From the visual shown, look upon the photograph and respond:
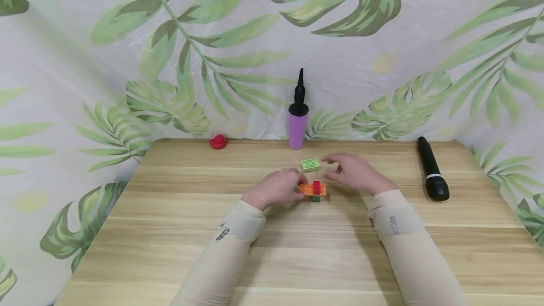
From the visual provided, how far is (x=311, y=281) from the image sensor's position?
16.37 inches

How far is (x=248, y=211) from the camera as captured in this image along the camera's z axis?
1.244ft

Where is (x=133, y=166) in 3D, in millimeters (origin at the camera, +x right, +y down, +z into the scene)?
(-440, 44, 612)

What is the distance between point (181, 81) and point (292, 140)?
0.332 metres

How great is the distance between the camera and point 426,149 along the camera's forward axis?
0.611m

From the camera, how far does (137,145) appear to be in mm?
642

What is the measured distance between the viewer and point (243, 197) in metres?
0.406

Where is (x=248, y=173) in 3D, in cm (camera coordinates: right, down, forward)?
(-9.2, 6.3, 57.6)

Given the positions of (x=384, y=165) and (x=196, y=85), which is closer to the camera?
(x=196, y=85)

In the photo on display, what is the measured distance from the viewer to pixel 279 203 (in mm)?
416

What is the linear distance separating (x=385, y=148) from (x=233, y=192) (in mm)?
485

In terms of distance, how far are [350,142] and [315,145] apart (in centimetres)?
11.9

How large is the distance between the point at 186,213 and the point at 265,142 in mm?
325

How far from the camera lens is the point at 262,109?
56.9 centimetres

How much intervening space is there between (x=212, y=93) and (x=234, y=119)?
114 mm

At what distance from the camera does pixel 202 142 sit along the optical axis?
2.192 ft

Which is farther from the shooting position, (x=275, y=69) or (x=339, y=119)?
(x=339, y=119)

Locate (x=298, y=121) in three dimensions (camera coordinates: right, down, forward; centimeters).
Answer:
(4.4, -9.4, 55.6)

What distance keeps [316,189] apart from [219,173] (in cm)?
27.2

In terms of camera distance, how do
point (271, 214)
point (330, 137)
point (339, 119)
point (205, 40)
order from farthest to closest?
1. point (330, 137)
2. point (339, 119)
3. point (271, 214)
4. point (205, 40)

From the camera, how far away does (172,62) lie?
0.393m

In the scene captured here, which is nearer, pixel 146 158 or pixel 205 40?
pixel 205 40

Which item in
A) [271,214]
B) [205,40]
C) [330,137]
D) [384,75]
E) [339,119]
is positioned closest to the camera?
[205,40]
